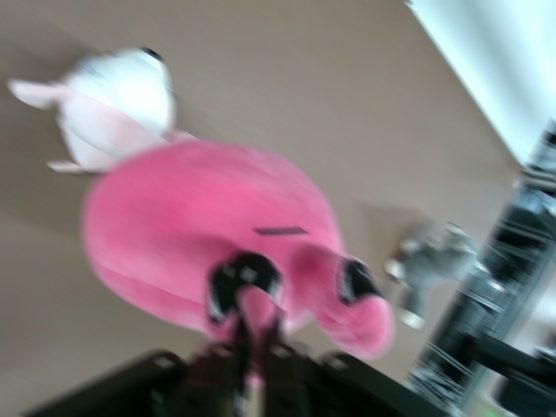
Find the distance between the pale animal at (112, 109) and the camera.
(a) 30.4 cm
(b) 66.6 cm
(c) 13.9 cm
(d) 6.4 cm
(a)
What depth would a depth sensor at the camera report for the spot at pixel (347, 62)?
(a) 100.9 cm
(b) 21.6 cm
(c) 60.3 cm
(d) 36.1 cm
(c)
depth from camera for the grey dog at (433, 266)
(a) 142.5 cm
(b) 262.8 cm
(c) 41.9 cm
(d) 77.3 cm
(d)
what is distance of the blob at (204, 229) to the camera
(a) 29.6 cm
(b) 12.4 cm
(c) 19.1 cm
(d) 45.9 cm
(c)
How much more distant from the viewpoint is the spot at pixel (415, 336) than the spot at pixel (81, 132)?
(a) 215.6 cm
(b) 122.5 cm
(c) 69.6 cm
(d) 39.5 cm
(c)
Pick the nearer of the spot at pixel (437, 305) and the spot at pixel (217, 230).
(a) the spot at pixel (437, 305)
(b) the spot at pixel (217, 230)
(b)
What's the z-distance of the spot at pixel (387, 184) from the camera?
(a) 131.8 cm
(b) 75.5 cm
(b)
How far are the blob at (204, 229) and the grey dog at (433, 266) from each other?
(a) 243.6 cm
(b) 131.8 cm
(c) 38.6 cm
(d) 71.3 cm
(d)
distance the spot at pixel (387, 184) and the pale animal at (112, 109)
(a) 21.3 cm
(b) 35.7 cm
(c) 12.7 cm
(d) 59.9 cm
(d)
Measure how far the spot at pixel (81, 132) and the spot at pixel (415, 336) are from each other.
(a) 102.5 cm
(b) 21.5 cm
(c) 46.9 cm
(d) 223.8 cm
(a)
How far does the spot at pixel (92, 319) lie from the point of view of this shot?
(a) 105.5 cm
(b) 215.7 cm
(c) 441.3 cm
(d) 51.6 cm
(d)
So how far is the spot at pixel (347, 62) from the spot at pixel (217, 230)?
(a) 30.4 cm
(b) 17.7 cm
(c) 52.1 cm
(c)
